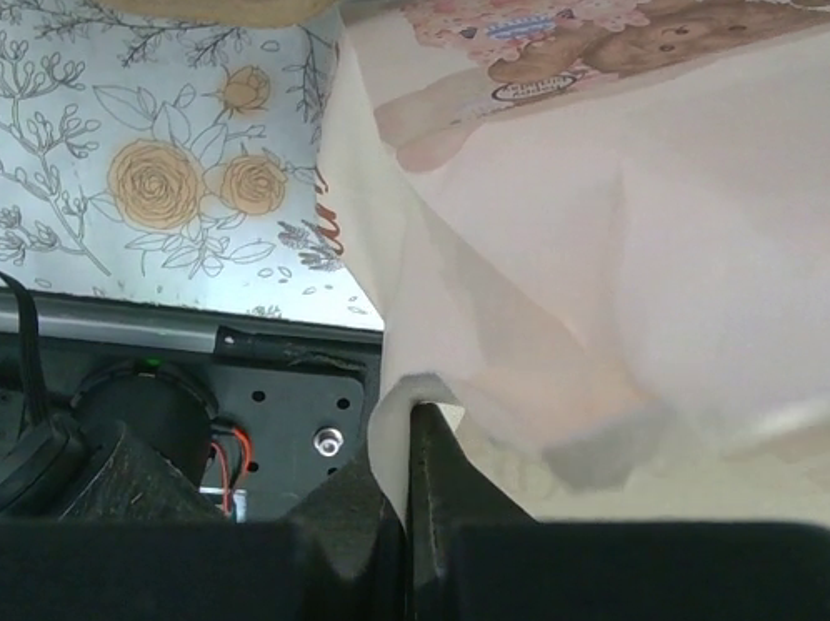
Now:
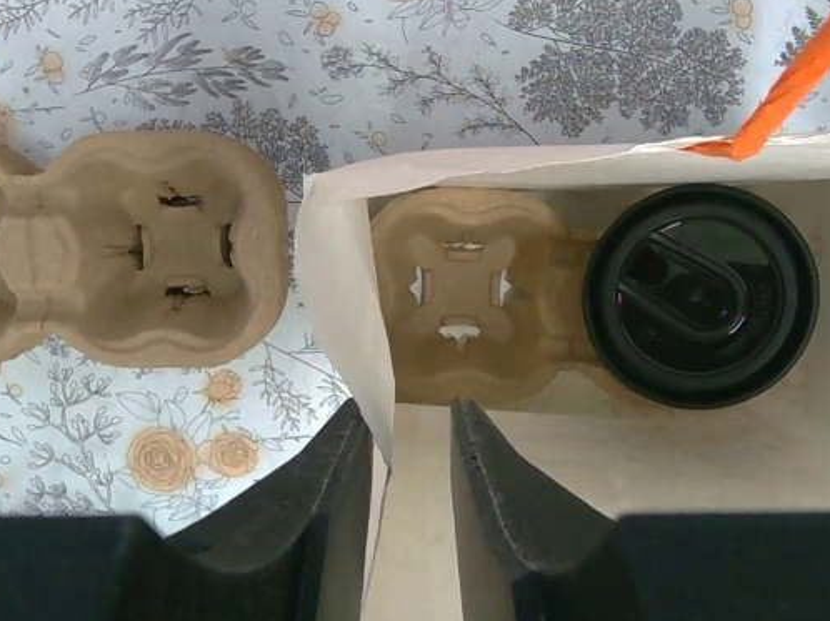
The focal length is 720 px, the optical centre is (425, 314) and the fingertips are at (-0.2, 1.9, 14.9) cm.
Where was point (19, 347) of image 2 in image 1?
out of view
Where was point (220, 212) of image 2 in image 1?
out of view
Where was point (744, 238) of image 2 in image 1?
out of view
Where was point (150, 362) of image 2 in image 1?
[174, 7]
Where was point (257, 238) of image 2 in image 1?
out of view
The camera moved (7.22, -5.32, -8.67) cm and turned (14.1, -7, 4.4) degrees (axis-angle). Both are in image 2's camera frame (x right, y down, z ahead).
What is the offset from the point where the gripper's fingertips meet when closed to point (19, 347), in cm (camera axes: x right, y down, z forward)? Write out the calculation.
Same point in image 1: out of view, so can't triangulate
Estimated depth ≈ 33.1 cm
Right of the camera ≈ -18.9 cm
Down from the camera ≈ 1.5 cm
Offset = (right, down, depth) - fingertips = (-18.9, 1.5, 33.1) - (-0.2, 1.9, 14.9) = (-18.7, -0.4, 18.2) cm
Is that point where the fingertips would close? no
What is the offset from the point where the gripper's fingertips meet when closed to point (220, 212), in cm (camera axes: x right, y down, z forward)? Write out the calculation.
Same point in image 1: out of view, so can't triangulate
Estimated depth ≈ 35.4 cm
Right of the camera = (x - centre x) × depth / focal length = (220 - 425) × 35.4 / 720 = -10.1 cm
Down from the camera = (y - centre y) × depth / focal length = (212 - 314) × 35.4 / 720 = -5.0 cm
Offset = (right, down, depth) - fingertips = (-10.1, -5.0, 35.4) - (-0.2, 1.9, 14.9) = (-9.9, -6.9, 20.5) cm
Is that point where the fingertips would close? no
